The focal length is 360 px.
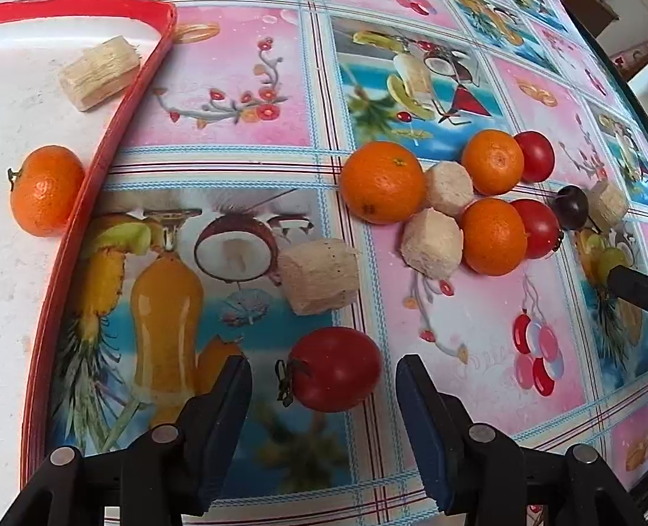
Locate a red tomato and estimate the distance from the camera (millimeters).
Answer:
(334,368), 111 millimeters

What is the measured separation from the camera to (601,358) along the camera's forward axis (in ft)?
0.566

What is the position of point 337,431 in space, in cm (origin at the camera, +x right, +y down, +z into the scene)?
(0.5, 6.4, 12.7)

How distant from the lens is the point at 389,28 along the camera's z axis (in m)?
0.228

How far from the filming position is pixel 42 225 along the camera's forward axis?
4.05 inches

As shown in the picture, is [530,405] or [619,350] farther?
[619,350]

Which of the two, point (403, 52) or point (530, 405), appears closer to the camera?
point (530, 405)

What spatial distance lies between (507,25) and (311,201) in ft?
1.154

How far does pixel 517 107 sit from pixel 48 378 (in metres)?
0.327

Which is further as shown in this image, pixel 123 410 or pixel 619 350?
pixel 619 350

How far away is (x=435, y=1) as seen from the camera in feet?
0.893

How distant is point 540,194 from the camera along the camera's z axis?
0.206 metres

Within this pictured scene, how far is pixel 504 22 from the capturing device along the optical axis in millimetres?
306

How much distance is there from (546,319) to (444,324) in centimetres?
7.0

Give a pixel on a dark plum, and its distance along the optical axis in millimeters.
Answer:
(572,206), 184 millimeters

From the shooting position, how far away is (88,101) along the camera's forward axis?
0.436 feet

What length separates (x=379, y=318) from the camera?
148 mm

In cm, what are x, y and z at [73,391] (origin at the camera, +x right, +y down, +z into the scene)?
(-9.5, 4.8, 10.7)

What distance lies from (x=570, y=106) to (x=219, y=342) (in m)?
0.365
